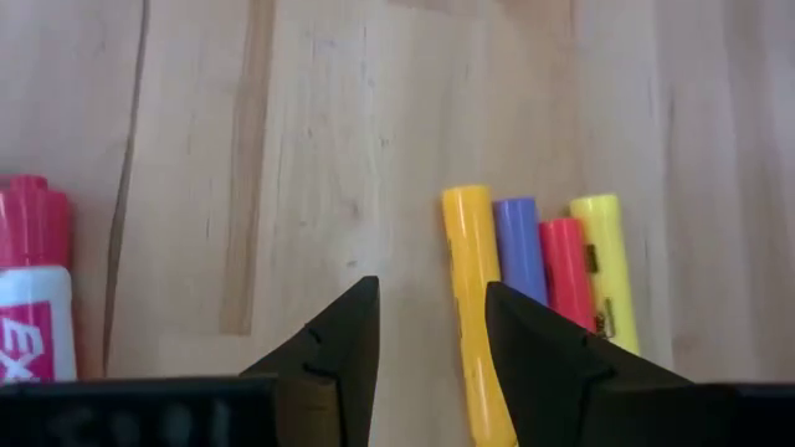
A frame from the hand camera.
Does moving the red cap at pixel x=34, y=226 a short way to the right in the image take it farther from the orange marker at pixel x=470, y=286? no
Suppose a detector swapped the horizontal pixel positions of the orange marker at pixel x=470, y=286 and the red cap at pixel x=34, y=226, with x growing rightward. Would the x-value it gives the orange marker at pixel x=470, y=286 be too small or too large? too small
